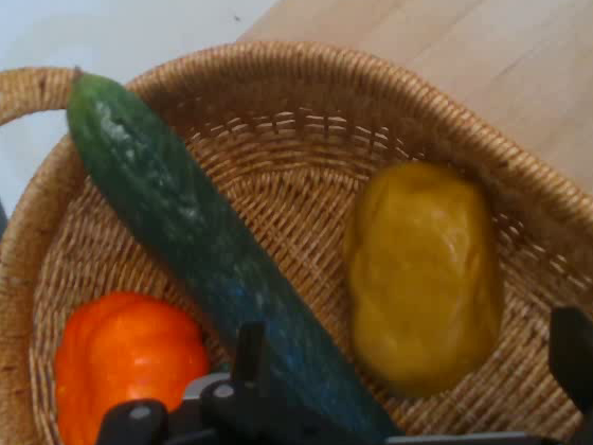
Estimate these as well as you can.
**Question:** Kindly provide the distance between the point at (42, 19) and the point at (376, 160). Use centimeters. Answer in a sentence.
**Answer:** A straight line from the point at (42, 19) to the point at (376, 160) would be 21.4 cm long.

**Question:** Kindly provide the distance between the point at (186, 158) and the point at (559, 217). Use centimeters. Answer in a sentence.
**Answer:** From the point at (186, 158) to the point at (559, 217) it is 13.8 cm.

**Question:** Depth-wise, which is further back, the point at (376, 160) or the point at (186, 158)? Answer in a sentence.
**Answer:** Of the point at (376, 160) and the point at (186, 158), the one with the larger depth is the point at (376, 160).

**Question:** What is the depth value of the point at (42, 19) in centimeters? Answer in a sentence.
**Answer:** In this image, the depth of the point at (42, 19) is roughly 36.4 cm.

**Question:** Is the point at (266, 227) or the point at (559, 217) the nearer one? Answer in a sentence.
**Answer:** Weighing the point at (266, 227) against the point at (559, 217) for camera distance, the nearer is the point at (559, 217).

**Question:** Less than 20 cm between the lens and the point at (22, 357)? Yes or no?
**Answer:** No.

**Question:** So how far away from us is the point at (76, 187) in this picture in centimeters? Answer in a sentence.
**Answer:** The point at (76, 187) lies at roughly 29.8 cm from the camera.

